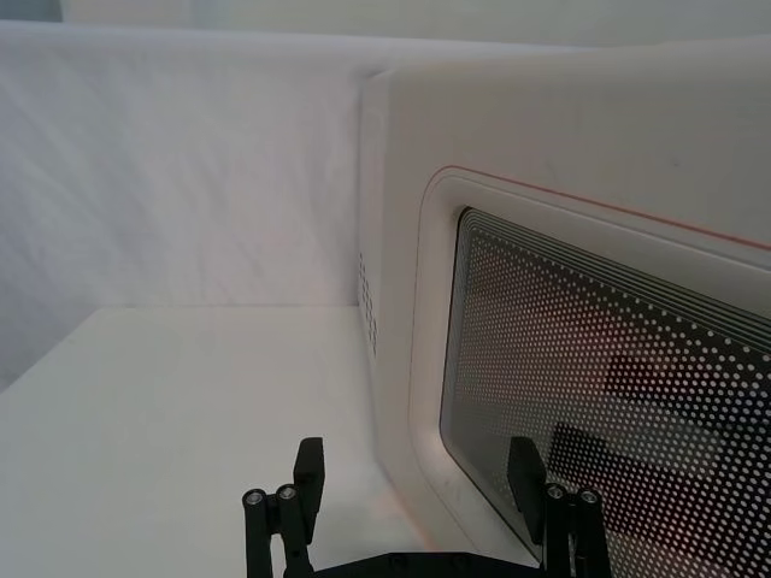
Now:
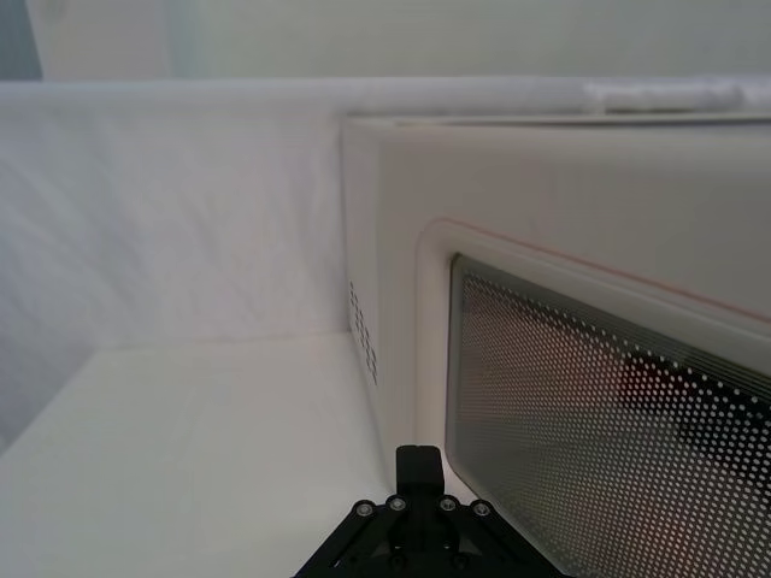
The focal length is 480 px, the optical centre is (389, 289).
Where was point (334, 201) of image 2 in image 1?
[350, 168]
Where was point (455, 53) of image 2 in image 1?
[490, 21]
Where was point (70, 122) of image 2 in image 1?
[83, 65]
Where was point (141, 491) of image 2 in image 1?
[123, 447]
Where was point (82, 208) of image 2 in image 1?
[91, 158]
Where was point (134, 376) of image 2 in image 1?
[133, 332]
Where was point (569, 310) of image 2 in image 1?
[587, 268]
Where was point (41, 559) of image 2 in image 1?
[13, 505]
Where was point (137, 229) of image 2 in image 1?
[146, 183]
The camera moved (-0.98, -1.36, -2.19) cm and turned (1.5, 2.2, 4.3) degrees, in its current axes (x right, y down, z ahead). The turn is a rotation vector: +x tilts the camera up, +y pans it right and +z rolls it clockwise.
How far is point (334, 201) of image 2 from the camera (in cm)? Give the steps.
In image 1: (350, 168)
Lens distortion: small
Without the rotation = (350, 168) rotated by (-1.5, -2.2, -4.3) degrees = (323, 185)
Shift in y = 185 − 201 = -16 px
Pixels from centre = 185 − 289 = -104 px
Depth = (focal length × move down − pixels from centre × move ahead) / shift = (480 × (-1.36) − (-104) × (-2.19)) / (-16) = (-652.8 − 227.76) / (-16) = -880.56 / (-16) = 55.0 cm
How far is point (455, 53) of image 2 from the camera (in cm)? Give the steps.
In image 1: (490, 21)
Lens distortion: small
Without the rotation = (490, 21) rotated by (-1.5, -2.2, -4.3) degrees = (450, 33)
Shift in y = 33 − 53 = -20 px
Pixels from centre = 33 − 289 = -256 px
Depth = (focal length × move down − pixels from centre × move ahead) / shift = (480 × (-1.36) − (-256) × (-2.19)) / (-20) = (-652.8 − 560.64) / (-20) = -1213.44 / (-20) = 60.7 cm
